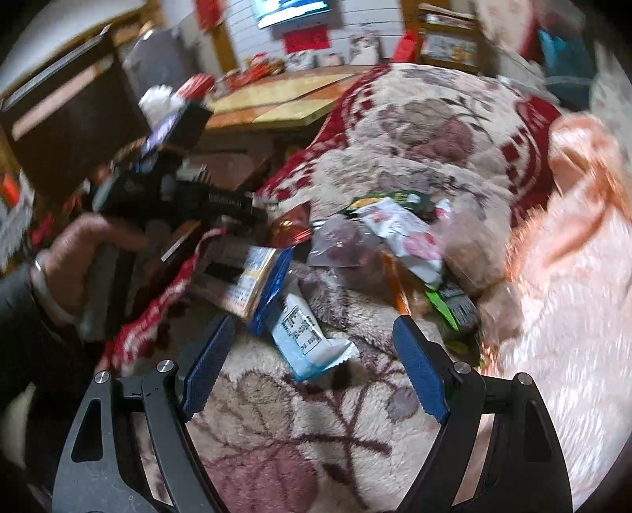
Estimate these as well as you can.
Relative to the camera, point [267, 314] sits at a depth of 17.5 cm.
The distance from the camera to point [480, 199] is 26.0 cm.
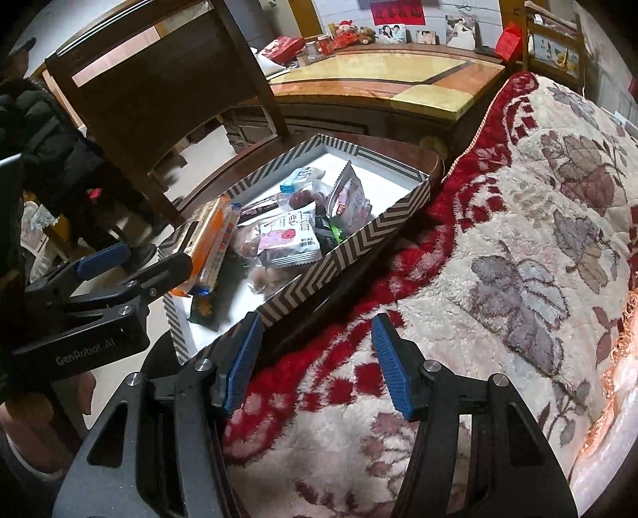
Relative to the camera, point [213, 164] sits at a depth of 160.1 cm.
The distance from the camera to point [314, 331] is 24.3 cm.
